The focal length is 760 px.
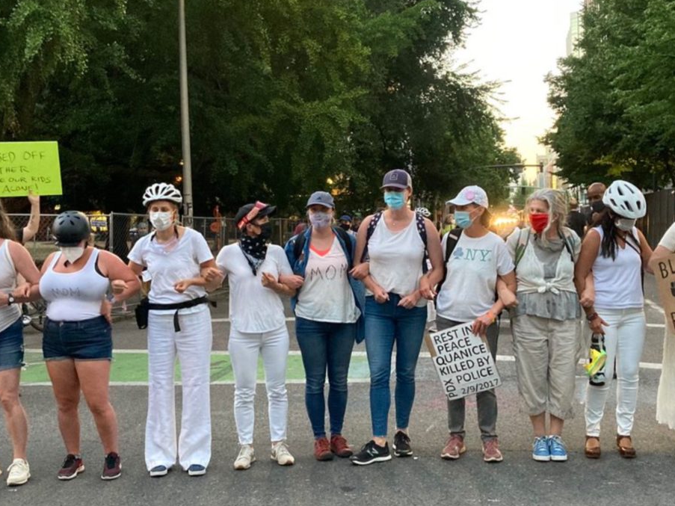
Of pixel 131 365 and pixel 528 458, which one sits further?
pixel 131 365

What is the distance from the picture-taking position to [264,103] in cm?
1979

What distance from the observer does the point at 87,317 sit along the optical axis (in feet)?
15.6

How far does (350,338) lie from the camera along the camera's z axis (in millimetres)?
5282

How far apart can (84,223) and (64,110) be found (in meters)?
18.4

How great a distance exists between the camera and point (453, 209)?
5.43 m

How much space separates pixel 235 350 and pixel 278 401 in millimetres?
464

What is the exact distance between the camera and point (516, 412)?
6.60 metres

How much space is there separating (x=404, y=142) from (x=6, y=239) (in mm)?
27597

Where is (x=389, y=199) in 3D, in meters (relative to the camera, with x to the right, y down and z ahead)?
(0.36, -0.36, 5.22)

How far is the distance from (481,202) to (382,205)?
28717 millimetres

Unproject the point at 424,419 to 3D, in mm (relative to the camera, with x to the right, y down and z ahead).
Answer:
(727, 1388, 6357)

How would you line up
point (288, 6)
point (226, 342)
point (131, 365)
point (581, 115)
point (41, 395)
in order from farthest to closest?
point (581, 115) > point (288, 6) > point (226, 342) > point (131, 365) > point (41, 395)

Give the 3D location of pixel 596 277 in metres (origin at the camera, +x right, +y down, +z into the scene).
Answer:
(1.79, 0.17, 5.30)

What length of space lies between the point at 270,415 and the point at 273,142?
51.7 ft

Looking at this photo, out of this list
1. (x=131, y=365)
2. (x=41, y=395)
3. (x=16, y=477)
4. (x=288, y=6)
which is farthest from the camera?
(x=288, y=6)

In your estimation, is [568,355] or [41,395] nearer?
[568,355]

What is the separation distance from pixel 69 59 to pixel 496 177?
187 ft

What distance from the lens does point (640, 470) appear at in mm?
5007

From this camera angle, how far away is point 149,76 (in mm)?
20741

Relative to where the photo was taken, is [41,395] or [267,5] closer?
[41,395]

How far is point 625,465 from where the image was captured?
201 inches

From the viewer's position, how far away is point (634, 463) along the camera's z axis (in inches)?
203
